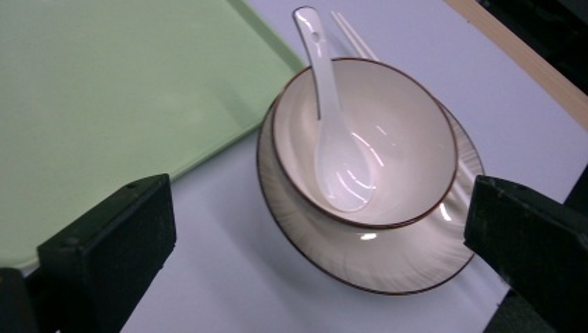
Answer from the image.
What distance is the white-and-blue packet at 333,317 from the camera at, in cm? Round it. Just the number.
White-and-blue packet not visible.

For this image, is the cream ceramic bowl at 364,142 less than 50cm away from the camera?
Yes.

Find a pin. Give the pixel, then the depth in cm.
Not in the image.

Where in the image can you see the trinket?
Not in view.

